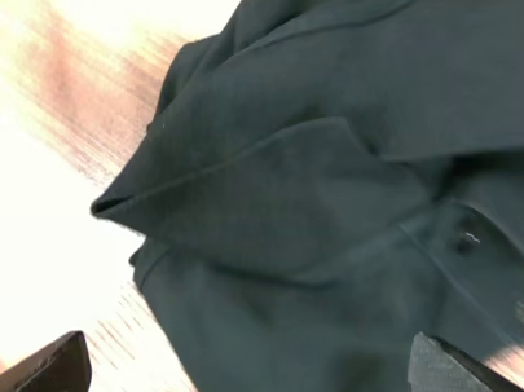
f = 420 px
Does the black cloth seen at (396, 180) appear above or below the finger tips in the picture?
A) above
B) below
A) above
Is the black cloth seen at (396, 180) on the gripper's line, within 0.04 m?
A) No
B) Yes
A) No
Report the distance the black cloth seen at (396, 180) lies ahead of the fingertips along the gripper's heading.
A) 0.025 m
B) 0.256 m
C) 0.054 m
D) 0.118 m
D) 0.118 m
